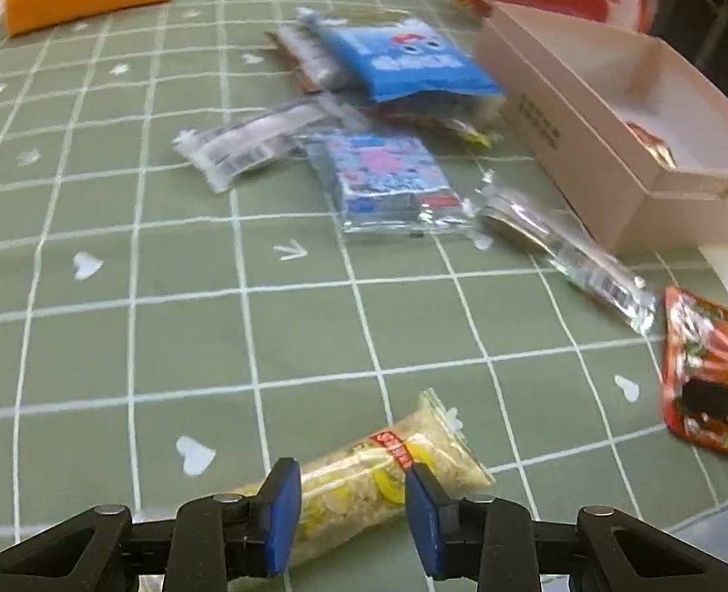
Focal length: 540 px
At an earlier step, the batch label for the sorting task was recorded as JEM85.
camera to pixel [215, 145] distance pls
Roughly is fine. 0.29 metres
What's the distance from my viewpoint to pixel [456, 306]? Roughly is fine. 0.25 metres
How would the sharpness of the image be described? The image is somewhat soft and blurry, particularly toward the background.
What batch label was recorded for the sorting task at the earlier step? JEM85
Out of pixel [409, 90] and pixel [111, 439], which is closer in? pixel [111, 439]
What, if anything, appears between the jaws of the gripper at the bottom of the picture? A long snack in a clear wrapper
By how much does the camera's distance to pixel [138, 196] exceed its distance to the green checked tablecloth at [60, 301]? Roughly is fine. 0.05 metres
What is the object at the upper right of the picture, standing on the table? It is an open, pale pinkish box.
